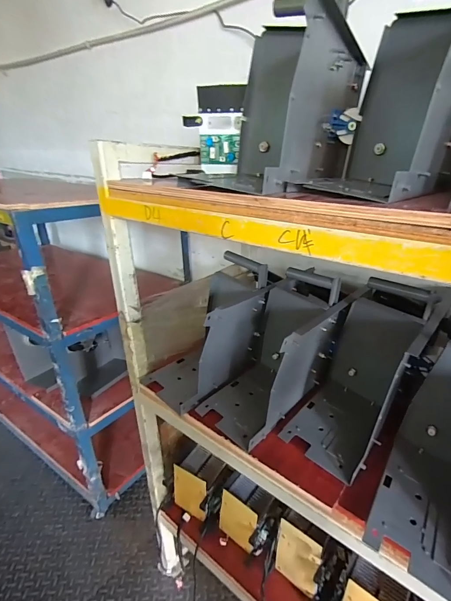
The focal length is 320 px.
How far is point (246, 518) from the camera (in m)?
0.854
